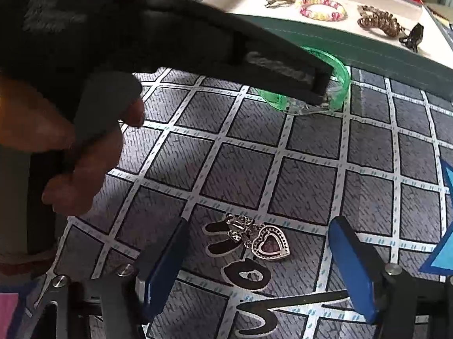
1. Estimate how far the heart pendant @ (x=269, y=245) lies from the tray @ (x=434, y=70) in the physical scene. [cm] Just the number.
20.0
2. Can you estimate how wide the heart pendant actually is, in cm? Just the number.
1.8
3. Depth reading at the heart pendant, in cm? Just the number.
11.6
